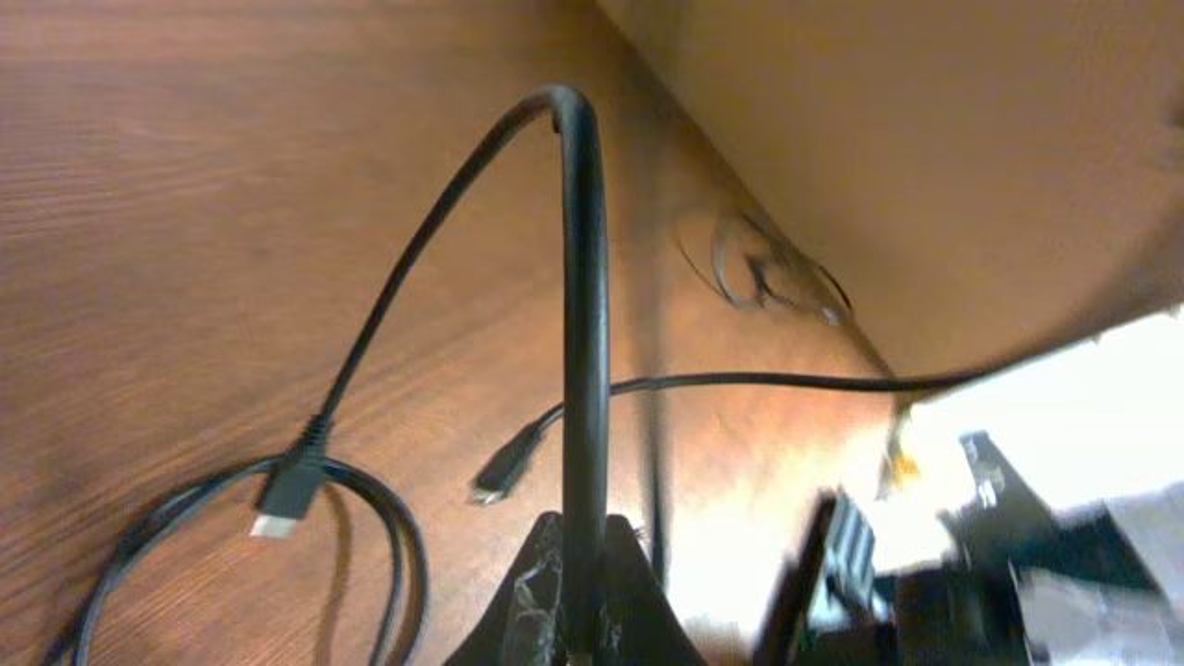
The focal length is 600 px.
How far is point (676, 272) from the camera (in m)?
0.65
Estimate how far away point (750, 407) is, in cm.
60.5
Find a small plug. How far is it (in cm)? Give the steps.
Location: (298, 478)
Endpoints: (267, 537), (326, 419)
Size in the image = √((326 − 267)² + (537 − 419)²) = 132 px
Actual size ≈ 6.7 cm
Distance = focal length × actual size / size in the image = 600 × 6.7 / 132 = 30.5 cm
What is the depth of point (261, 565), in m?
0.28
